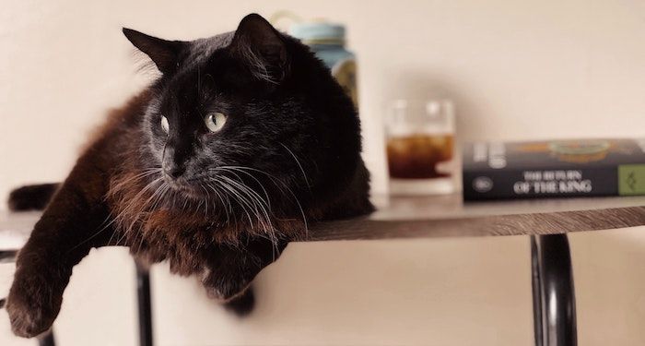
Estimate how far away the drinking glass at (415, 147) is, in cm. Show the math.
Edge pixels: (419, 100), (419, 194)
Real size: about 14.8 cm
Size in the image = 194 - 100 = 94 px
Focal length: about 660 px
Distance = focal length * real size / size in the image = 660 * 14.8 / 94 = 103.9 cm
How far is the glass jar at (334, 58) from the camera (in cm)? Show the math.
Edge pixels: (290, 27), (358, 103)
Real size: about 15.3 cm
Size in the image = sqrt((358 - 290)^2 + (103 - 27)^2) = 102 px
Distance = focal length * real size / size in the image = 660 * 15.3 / 102 = 99.0 cm
